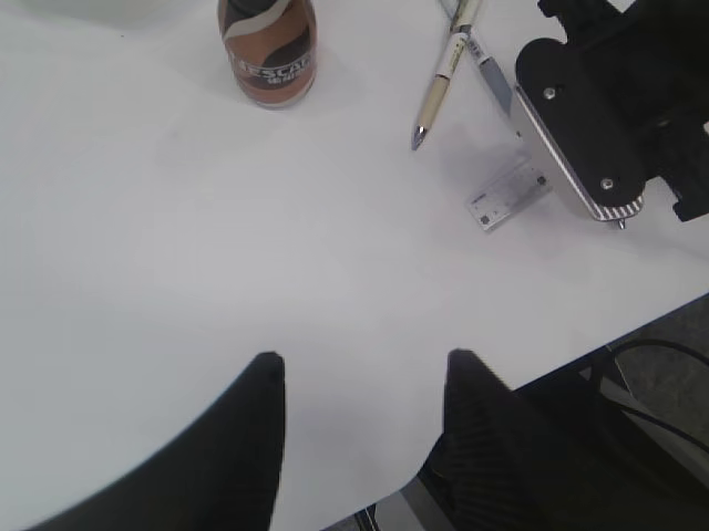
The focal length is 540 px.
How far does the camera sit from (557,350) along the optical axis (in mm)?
391

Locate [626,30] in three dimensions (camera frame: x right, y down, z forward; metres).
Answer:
(0.116, -0.093, 0.235)

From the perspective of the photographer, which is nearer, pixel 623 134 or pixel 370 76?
pixel 623 134

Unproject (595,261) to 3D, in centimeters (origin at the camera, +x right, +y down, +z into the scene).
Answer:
(17.5, 1.1, 40.0)

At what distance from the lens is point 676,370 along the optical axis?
1142mm

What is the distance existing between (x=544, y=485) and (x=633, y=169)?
0.695 ft

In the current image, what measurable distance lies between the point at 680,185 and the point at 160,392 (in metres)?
0.326

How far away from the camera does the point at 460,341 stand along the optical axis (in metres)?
0.387

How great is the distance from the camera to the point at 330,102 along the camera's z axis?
399mm

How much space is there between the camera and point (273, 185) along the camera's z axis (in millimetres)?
389

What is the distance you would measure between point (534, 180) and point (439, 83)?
100 mm

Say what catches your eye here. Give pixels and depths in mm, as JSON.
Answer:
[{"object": "bottle", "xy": [267, 50], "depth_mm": 312}, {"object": "cream pen", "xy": [443, 77], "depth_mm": 392}, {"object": "ruler", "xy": [510, 194], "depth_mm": 400}]

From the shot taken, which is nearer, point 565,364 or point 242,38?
point 242,38

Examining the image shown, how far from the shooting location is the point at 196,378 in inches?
14.59

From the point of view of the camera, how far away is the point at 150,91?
15.35 inches

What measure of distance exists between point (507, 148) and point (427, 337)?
0.152m

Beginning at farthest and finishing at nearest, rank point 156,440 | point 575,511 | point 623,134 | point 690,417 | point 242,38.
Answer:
point 690,417
point 156,440
point 242,38
point 623,134
point 575,511

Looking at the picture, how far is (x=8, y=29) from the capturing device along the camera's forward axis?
0.387 meters
